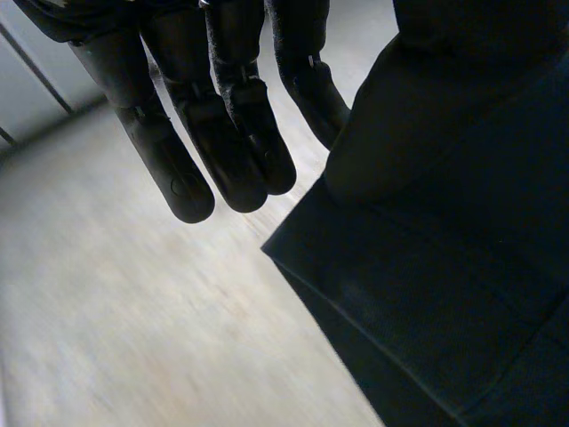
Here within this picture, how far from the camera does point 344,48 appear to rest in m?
1.11

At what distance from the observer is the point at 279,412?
0.53 meters

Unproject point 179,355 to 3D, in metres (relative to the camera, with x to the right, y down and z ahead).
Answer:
(-0.189, 0.248, 0.619)

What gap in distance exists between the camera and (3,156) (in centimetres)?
101.0

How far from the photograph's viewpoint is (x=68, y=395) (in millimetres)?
618

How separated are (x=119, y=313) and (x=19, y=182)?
626mm

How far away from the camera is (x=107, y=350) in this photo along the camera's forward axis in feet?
2.15

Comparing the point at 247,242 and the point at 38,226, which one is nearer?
the point at 247,242

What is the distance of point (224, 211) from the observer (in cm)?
80.5

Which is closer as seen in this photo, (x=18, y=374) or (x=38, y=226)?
(x=18, y=374)

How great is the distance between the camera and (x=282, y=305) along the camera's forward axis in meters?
0.64

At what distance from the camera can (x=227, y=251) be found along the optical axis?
2.410 ft

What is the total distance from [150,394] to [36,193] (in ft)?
2.33

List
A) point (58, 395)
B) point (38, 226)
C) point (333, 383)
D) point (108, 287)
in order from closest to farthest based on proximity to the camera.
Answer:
point (333, 383)
point (58, 395)
point (108, 287)
point (38, 226)

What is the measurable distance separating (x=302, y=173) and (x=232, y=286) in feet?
1.08

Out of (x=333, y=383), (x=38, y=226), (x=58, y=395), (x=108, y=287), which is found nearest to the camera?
(x=333, y=383)

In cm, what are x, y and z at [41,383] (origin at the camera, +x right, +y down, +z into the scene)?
(-45.3, 31.1, 64.2)

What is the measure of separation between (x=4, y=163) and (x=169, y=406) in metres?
1.00

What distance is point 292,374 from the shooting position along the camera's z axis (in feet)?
1.82

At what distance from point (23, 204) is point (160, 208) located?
43.6 centimetres

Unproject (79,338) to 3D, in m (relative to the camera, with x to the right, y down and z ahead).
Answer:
(-0.406, 0.241, 0.683)

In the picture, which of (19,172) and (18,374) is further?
(19,172)

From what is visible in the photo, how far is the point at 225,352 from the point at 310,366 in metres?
0.15
